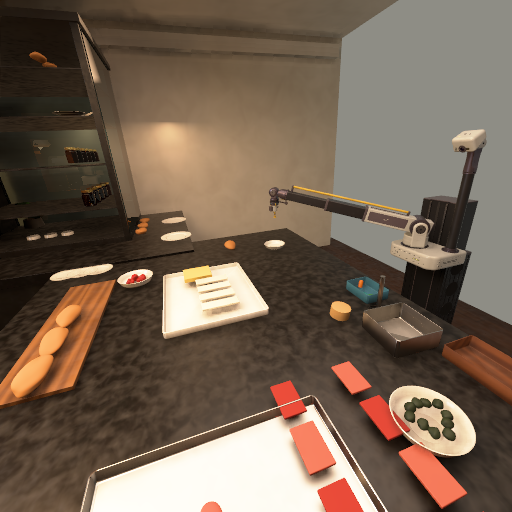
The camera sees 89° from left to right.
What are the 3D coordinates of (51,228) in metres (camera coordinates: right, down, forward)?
(-2.204, -0.296, 2.768)

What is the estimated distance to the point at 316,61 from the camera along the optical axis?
3.46 metres

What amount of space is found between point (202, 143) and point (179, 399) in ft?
10.61

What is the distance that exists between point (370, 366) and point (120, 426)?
2.681 ft

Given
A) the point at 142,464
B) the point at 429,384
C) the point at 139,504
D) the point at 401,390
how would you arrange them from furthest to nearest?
the point at 429,384 > the point at 401,390 > the point at 142,464 > the point at 139,504

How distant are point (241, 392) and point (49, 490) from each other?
0.51 metres

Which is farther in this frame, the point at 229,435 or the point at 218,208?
the point at 218,208

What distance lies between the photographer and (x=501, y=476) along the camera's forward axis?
0.59 metres

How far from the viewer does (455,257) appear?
1546 mm

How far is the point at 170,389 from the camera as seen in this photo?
2.810 feet

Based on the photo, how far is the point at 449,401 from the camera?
0.71m

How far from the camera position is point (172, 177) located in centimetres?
339.8

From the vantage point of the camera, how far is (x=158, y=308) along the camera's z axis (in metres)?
1.32

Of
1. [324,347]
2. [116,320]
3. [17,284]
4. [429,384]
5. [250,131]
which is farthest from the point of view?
[250,131]

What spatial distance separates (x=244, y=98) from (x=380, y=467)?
3766 millimetres

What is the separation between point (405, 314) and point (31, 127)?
336.9 centimetres

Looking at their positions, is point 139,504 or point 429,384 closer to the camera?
point 139,504

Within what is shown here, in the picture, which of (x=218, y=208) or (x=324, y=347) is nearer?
(x=324, y=347)

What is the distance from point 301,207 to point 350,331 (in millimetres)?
3279

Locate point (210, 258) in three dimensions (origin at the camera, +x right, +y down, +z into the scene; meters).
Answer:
(-0.339, 0.019, 1.913)

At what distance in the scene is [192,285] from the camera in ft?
4.99

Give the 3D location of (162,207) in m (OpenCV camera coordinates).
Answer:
(-1.269, -0.658, 3.487)

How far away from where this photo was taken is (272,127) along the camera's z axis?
357.9cm
